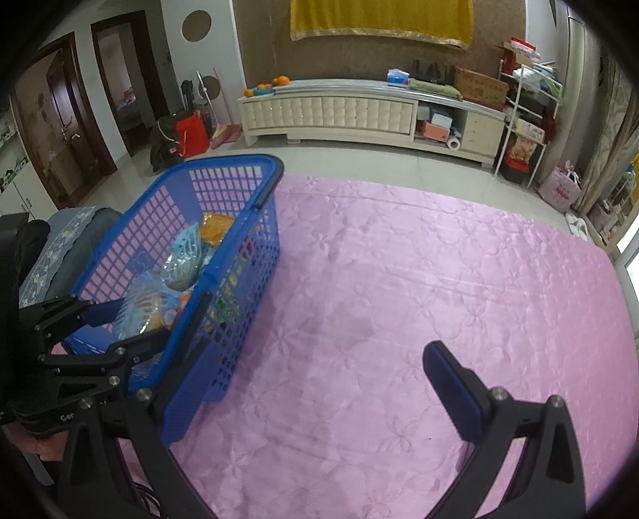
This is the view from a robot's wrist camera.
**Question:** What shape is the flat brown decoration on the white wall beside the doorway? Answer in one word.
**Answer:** Round

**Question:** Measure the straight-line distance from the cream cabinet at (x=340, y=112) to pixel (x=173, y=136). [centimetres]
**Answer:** 118.6 cm

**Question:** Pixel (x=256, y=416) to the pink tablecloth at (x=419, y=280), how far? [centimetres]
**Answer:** 23.2 cm

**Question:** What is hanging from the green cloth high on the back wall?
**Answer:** The cloth high on the back wall is yellow, not green, and nothing is seen hanging from it.

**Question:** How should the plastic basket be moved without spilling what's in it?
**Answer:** Grip it firmly by the rim and keep it upright and level while lifting.

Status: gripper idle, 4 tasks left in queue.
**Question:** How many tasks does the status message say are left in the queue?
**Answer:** 4 tasks

